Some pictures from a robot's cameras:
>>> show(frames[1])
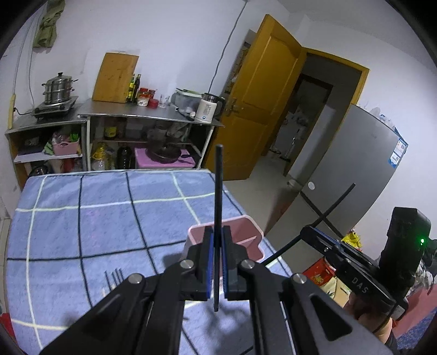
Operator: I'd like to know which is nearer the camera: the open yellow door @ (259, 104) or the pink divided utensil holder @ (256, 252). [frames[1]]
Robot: the pink divided utensil holder
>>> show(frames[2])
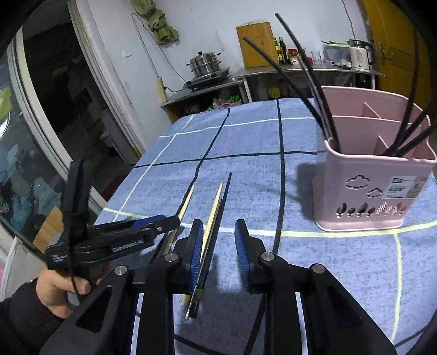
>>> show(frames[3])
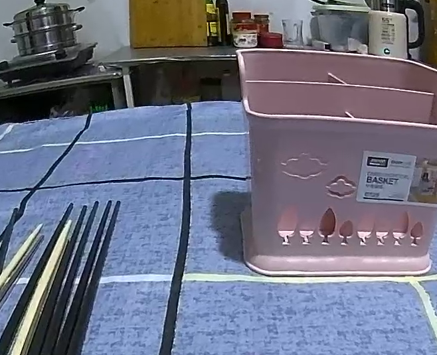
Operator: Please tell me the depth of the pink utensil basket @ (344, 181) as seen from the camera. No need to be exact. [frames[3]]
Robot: 25 cm
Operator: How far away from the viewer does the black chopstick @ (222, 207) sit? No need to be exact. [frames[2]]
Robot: 25 cm
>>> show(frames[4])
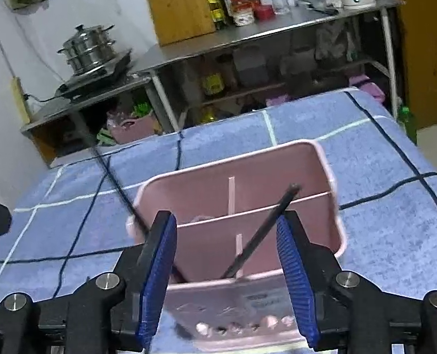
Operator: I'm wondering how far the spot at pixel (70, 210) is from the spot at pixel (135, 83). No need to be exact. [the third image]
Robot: 113 cm
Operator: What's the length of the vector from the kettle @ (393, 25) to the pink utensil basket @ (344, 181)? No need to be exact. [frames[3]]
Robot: 123 cm
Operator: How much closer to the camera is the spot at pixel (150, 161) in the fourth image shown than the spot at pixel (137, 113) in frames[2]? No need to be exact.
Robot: 52 cm
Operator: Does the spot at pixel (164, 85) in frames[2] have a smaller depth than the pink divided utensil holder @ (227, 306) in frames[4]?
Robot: nope
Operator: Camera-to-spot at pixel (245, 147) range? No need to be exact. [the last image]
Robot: 52 cm
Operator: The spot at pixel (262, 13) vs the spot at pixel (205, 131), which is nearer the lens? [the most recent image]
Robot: the spot at pixel (205, 131)
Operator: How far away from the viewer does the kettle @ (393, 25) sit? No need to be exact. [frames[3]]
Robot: 123 cm
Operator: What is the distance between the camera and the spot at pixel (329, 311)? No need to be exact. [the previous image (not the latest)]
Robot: 24 cm
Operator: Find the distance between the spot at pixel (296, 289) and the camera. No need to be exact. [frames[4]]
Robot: 9 cm
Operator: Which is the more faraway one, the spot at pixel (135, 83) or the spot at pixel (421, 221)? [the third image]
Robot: the spot at pixel (135, 83)
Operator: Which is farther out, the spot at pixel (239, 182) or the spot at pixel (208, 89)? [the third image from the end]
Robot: the spot at pixel (208, 89)
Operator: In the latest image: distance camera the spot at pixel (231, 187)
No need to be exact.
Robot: 25 cm
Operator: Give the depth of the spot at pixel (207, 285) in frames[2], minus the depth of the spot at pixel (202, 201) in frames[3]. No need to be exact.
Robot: -20 cm
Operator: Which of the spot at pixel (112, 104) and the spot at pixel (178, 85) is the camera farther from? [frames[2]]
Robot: the spot at pixel (178, 85)
